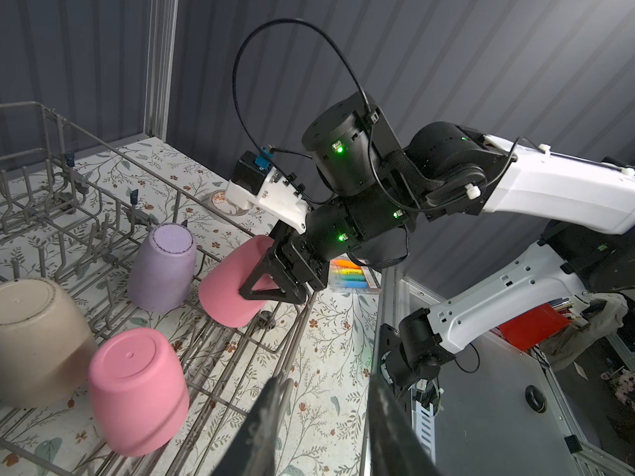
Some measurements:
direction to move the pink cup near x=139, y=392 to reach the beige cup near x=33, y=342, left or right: left
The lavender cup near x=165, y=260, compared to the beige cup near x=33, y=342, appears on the right side in the image.
